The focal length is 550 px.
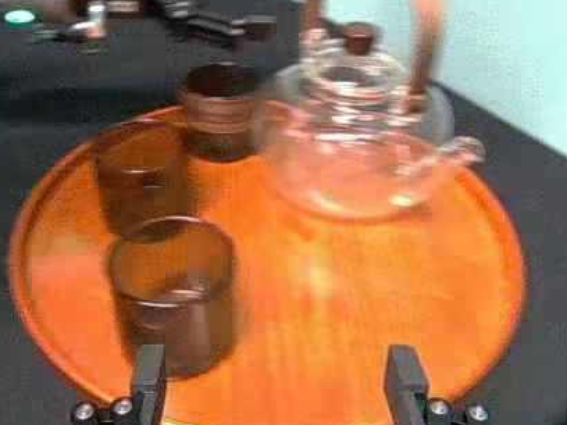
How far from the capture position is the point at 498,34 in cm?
51.5

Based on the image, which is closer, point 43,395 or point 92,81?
point 43,395

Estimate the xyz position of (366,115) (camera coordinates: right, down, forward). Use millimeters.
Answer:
(53, -63, 355)

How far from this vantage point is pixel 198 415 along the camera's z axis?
10.66 inches

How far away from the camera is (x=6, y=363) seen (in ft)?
0.956

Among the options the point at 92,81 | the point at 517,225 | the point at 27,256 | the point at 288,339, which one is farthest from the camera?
the point at 92,81

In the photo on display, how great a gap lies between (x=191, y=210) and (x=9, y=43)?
421mm

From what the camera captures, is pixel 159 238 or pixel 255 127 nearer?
pixel 159 238

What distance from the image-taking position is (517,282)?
1.097 feet

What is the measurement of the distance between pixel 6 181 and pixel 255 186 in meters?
0.197

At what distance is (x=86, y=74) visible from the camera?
579 millimetres

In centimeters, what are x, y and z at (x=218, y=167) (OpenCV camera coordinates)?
(-5.3, -3.7, 44.1)

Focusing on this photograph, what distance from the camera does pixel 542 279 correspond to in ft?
1.182

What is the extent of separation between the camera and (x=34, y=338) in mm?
284

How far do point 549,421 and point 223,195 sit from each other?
0.826 ft

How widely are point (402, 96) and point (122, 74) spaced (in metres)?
0.353

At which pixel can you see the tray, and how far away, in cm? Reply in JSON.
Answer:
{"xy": [366, 300], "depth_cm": 33.7}

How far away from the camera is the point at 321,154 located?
36.7cm
